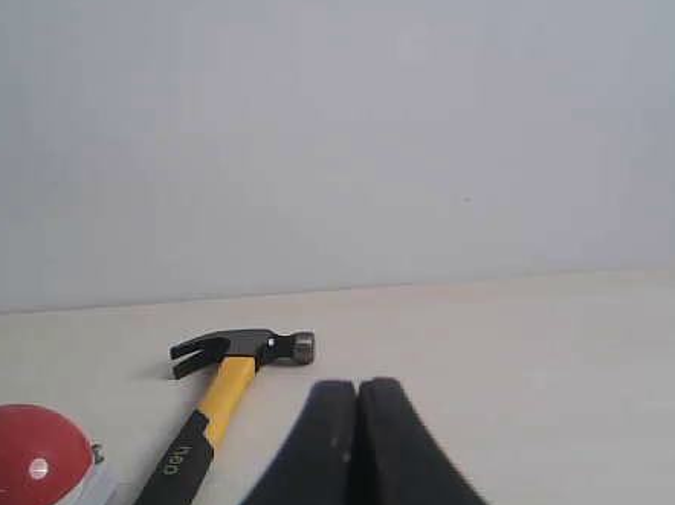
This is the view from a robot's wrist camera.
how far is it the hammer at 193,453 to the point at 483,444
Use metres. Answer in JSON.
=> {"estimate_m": 0.181}
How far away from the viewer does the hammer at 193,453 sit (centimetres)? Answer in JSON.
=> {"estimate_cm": 46.6}
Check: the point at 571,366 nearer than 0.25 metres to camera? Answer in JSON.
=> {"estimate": false}
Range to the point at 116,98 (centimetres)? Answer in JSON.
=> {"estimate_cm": 64.9}
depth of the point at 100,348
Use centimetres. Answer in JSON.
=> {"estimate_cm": 65.3}
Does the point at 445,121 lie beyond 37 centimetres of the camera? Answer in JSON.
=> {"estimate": true}
